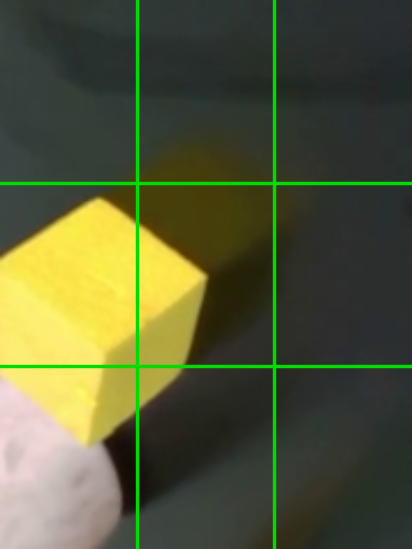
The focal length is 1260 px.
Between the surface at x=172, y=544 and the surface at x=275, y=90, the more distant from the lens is the surface at x=172, y=544.
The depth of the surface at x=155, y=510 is 14.2 in.
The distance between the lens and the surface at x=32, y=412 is 13.9 in.
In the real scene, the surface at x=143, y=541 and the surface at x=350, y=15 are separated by 7.6 in, point to point.
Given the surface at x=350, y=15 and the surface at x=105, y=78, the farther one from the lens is the surface at x=105, y=78.
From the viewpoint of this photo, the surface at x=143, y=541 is 14.7 in away.
